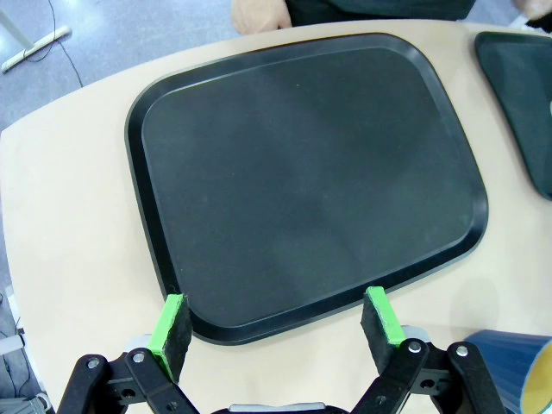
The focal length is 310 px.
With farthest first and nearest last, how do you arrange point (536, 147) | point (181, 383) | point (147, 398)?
point (536, 147)
point (181, 383)
point (147, 398)

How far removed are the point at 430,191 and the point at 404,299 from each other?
0.371ft

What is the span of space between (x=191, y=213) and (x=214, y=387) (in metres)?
0.164

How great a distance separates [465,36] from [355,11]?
16.8 centimetres

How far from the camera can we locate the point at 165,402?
0.073m

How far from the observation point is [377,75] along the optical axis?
1.017 feet

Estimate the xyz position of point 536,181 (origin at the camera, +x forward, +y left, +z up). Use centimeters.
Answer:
(31.0, -35.0, 4.1)

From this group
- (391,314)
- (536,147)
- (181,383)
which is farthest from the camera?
(536,147)

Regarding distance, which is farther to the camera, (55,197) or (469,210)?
(469,210)

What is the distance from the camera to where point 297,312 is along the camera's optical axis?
0.874 ft

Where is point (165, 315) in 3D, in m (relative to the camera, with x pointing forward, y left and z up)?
(0.116, 0.044, -0.042)

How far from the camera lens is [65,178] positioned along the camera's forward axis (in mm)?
270

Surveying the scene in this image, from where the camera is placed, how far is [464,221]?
0.966 feet

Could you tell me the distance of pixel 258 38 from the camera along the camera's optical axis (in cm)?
30.9

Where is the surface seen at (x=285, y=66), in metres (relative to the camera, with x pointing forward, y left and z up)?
(0.302, -0.012, 0.151)

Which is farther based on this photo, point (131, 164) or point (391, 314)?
point (131, 164)

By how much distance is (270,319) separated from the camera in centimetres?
26.6

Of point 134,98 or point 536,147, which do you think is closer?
point 134,98

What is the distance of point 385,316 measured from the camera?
4.29 inches

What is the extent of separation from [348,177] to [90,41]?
1552mm

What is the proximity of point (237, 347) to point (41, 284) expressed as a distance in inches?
8.39

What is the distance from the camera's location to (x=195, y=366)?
258 mm

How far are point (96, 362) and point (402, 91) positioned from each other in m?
0.354
